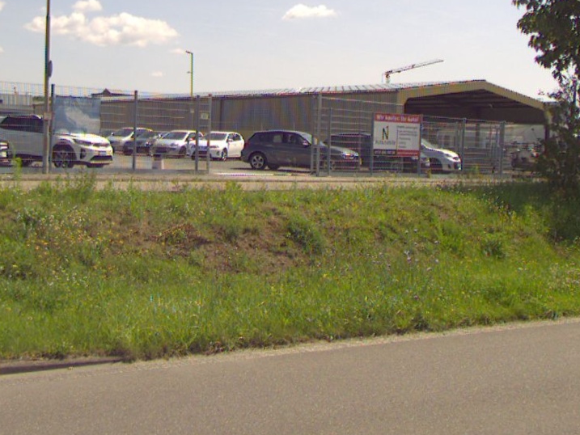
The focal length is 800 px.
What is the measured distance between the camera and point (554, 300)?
8.48 metres

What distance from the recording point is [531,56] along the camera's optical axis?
18.1m

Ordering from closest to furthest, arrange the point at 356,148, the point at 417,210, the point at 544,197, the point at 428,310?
the point at 428,310, the point at 417,210, the point at 544,197, the point at 356,148

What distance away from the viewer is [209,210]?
1038 centimetres

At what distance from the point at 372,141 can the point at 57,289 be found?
2117cm

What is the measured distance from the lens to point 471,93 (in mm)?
54263

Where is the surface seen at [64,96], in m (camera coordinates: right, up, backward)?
(-5.73, 2.93, -19.49)

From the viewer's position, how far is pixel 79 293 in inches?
258

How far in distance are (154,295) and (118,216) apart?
7.06 ft

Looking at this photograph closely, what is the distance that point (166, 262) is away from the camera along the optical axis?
29.6 ft

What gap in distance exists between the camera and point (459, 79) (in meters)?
46.8

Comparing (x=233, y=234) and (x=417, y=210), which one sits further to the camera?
(x=417, y=210)

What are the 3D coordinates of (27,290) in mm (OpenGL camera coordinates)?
(-2313, -631, -6843)

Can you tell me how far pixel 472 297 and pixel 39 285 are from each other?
162 inches

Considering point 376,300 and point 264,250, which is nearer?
point 376,300

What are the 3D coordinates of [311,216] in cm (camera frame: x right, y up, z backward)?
(26, 2, -1119)

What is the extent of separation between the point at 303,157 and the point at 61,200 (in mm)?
19282

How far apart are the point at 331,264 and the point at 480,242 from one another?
449cm

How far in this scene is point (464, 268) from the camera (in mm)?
9740

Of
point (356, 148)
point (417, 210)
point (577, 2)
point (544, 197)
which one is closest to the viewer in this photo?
point (417, 210)

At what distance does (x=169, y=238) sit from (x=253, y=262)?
1103 mm

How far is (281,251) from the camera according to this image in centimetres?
1039

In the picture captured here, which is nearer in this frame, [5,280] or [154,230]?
[5,280]
